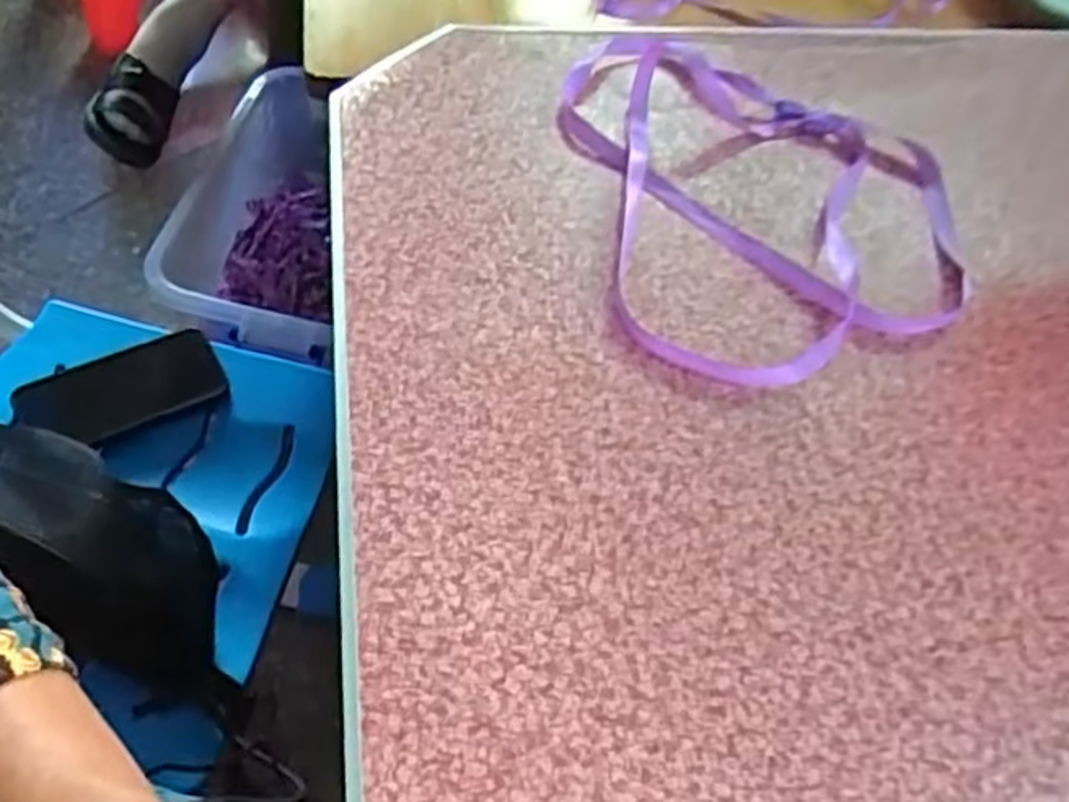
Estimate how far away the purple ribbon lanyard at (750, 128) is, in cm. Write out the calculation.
Edge pixels: (571, 148), (929, 151)
True span ≈ 16.9 cm
Apparent span = √((929 - 571)² + (151 - 148)²) = 358 px
Focal length ≈ 930 px
Distance = focal length · true span / apparent span = 930 · 16.9 / 358 = 43.9 cm
